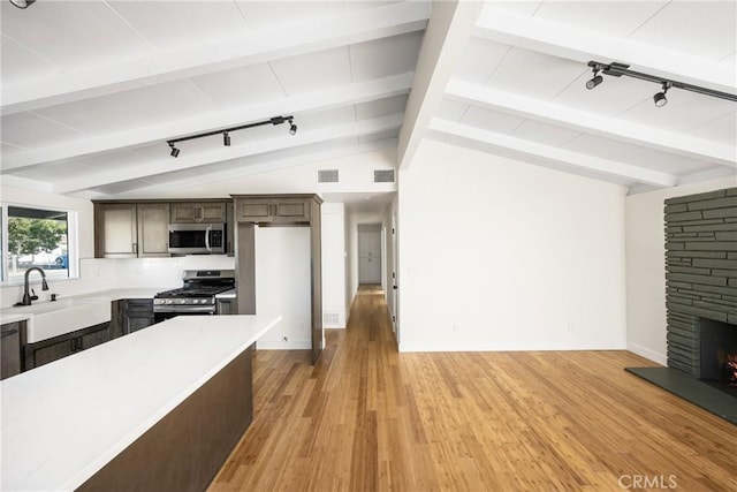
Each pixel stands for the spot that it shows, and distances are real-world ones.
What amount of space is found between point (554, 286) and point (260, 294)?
13.8ft

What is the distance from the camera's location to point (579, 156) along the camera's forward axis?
3.91 meters

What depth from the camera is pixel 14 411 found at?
111cm

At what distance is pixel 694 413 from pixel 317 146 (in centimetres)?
482

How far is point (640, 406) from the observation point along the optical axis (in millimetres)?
2857

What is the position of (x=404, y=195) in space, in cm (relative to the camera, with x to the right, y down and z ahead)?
(52, -73, 446)

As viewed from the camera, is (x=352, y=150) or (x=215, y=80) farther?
(x=352, y=150)

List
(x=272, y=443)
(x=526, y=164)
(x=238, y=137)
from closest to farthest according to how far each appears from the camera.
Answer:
(x=272, y=443), (x=238, y=137), (x=526, y=164)

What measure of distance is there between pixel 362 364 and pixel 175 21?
145 inches

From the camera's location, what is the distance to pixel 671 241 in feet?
12.1

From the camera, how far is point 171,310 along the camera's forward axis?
4.05m

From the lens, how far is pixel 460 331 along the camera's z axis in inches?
174

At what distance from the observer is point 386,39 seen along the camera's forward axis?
7.63 ft

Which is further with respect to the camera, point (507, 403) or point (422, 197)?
point (422, 197)

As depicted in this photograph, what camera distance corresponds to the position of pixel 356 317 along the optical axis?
6523mm

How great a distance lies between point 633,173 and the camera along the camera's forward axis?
3840mm

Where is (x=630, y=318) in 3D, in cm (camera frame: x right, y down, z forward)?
(364, 101, 433)

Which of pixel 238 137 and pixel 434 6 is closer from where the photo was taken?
pixel 434 6

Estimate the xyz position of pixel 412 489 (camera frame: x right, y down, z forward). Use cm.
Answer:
(27, 150, 192)

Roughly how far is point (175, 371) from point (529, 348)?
173 inches

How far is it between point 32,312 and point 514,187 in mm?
5711

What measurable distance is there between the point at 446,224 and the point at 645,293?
8.93 feet

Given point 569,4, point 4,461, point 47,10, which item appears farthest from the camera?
point 569,4
